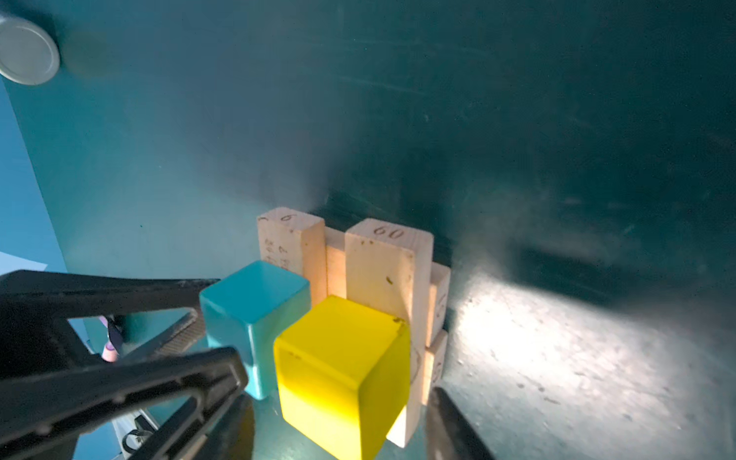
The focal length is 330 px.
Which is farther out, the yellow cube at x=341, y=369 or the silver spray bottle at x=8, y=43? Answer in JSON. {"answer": "silver spray bottle"}
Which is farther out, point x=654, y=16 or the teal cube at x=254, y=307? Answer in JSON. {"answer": "teal cube at x=254, y=307"}
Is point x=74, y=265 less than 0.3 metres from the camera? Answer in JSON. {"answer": false}
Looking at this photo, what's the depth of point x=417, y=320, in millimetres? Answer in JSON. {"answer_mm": 110}
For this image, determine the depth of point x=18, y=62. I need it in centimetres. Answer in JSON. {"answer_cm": 23.3}
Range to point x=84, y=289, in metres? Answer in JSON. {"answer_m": 0.105}
